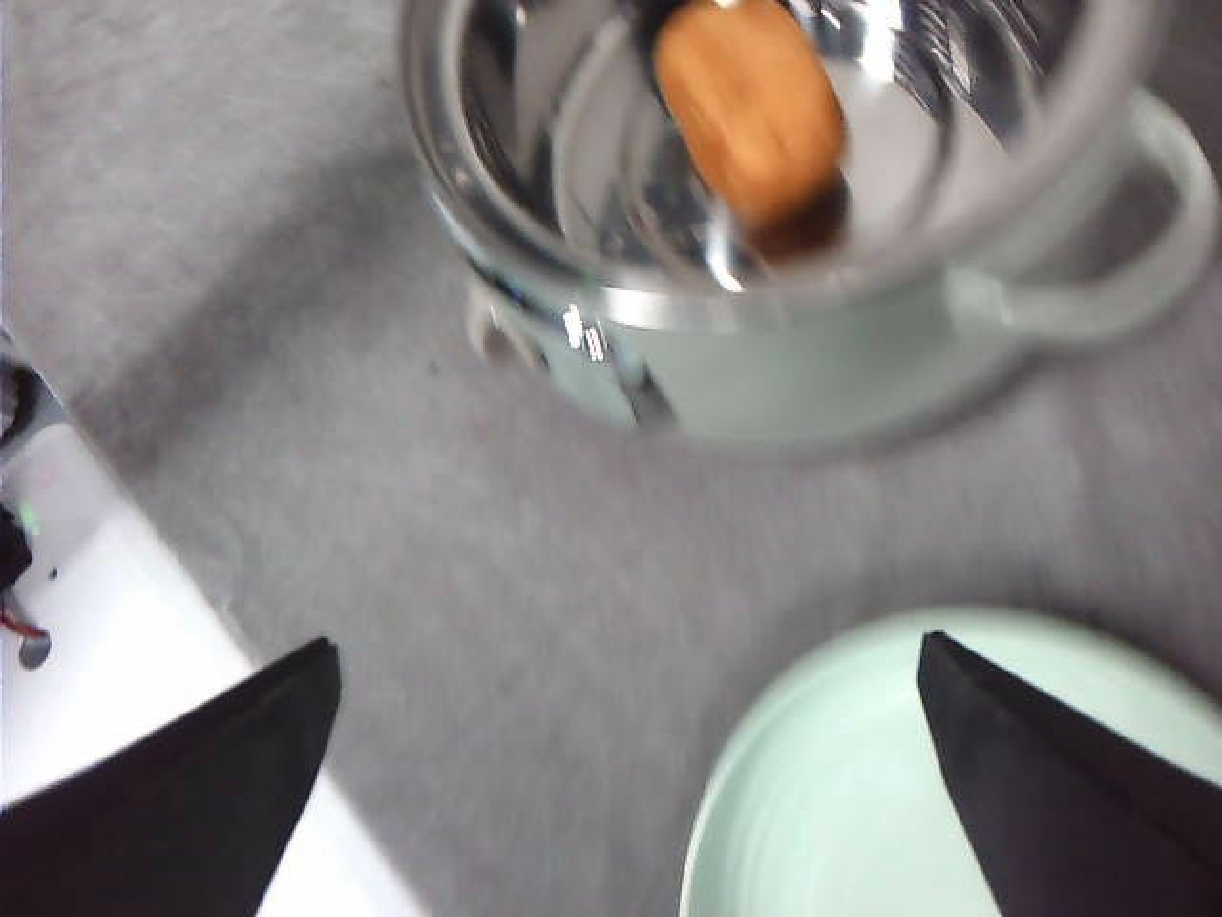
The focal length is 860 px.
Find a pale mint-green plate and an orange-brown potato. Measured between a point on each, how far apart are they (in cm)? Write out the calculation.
Pale mint-green plate: pixel (825, 820), depth ≈ 30.7 cm
Orange-brown potato: pixel (745, 85), depth ≈ 29.8 cm
Difference in the image plane ≈ 25.8 cm
Depth difference = 30.7 - 29.8 = 0.9 cm
Distance = √(difference in the image plane² + depth difference²) = √(25.8² + 0.9²) = 25.8 cm
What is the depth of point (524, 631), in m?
0.366
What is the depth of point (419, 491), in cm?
40.0
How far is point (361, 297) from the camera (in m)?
0.442
